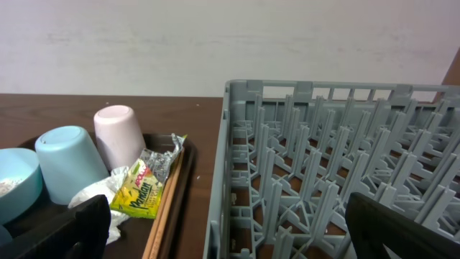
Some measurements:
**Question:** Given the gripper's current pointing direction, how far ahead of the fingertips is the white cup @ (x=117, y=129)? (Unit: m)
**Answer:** About 0.226 m

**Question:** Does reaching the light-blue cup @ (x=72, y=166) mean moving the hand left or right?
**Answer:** Left

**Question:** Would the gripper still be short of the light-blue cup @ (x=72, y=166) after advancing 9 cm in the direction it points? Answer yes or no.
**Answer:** Yes

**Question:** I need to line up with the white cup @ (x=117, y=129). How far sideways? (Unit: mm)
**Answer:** 158 mm left

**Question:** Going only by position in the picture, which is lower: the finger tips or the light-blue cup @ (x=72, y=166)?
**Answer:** The finger tips

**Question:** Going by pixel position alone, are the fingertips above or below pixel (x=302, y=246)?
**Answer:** Above

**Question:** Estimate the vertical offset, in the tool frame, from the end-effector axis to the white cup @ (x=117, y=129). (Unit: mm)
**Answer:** 66 mm down

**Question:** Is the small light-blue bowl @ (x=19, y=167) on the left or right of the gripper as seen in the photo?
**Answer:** Left

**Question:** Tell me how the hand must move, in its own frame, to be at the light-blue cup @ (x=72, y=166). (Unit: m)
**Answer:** 0.191 m left, 0.089 m down, 0.165 m forward

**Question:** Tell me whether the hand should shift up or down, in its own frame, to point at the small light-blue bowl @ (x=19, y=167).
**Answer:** Down

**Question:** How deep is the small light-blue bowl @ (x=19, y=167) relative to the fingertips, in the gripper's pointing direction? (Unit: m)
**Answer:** About 0.207 m

